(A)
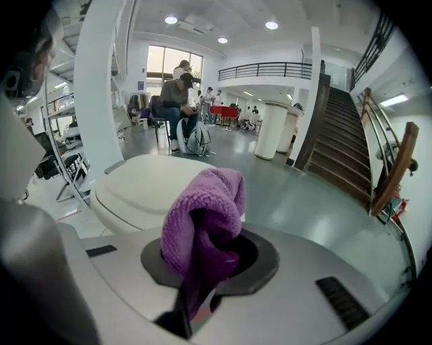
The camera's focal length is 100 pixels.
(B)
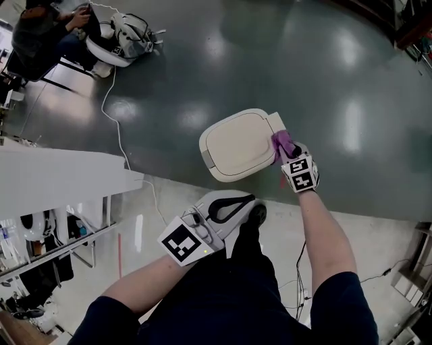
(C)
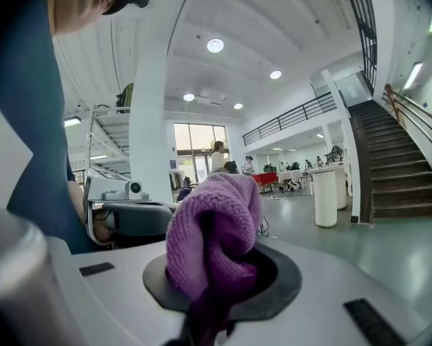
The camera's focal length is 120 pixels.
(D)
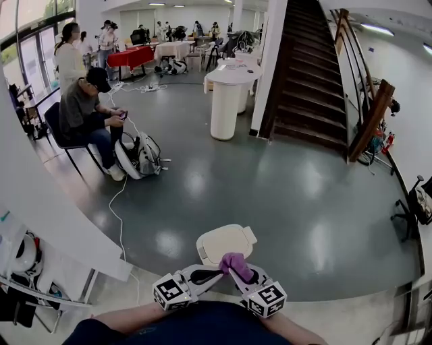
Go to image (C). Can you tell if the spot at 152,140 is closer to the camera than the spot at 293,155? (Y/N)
Y

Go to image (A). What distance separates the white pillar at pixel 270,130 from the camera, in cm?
About 117.9 centimetres from the camera.

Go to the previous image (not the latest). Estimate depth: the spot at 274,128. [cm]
Roughly 601.8 centimetres.

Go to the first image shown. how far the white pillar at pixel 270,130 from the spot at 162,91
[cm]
~160.3 centimetres

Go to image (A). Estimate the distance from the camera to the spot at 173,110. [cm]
Maybe 115.6 centimetres.

